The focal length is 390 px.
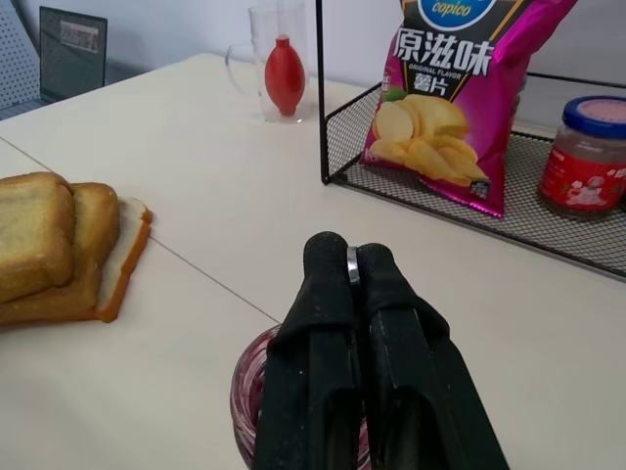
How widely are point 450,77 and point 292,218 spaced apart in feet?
0.534

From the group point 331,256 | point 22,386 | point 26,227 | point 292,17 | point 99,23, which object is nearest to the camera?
point 331,256

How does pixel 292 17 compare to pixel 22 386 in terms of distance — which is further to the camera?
pixel 292 17

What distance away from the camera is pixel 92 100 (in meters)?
0.597

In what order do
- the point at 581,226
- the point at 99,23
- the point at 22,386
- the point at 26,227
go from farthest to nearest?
1. the point at 99,23
2. the point at 581,226
3. the point at 26,227
4. the point at 22,386

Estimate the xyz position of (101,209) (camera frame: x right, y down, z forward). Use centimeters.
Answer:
(-16.2, -2.1, 30.1)

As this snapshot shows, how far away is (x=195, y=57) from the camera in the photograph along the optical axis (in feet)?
2.483

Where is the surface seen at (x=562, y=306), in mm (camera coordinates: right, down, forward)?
(167, 46, 247)

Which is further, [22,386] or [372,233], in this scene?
[372,233]

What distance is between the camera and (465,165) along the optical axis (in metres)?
0.298

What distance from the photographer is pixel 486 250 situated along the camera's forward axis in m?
0.290

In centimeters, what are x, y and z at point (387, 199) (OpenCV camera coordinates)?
(7.3, -3.3, 34.6)

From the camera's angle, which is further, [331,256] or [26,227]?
[26,227]

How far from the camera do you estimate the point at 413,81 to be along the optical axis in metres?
0.289

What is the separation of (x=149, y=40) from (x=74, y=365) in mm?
863

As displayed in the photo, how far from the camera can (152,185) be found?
388 millimetres

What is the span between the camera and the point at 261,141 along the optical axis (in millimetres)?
450

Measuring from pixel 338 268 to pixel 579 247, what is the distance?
0.917 ft

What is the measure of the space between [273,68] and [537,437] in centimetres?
42.9

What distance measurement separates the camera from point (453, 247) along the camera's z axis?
29.5 cm

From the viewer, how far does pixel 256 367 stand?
0.136 m

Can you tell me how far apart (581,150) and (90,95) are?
2.204 ft

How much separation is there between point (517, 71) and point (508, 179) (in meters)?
0.122
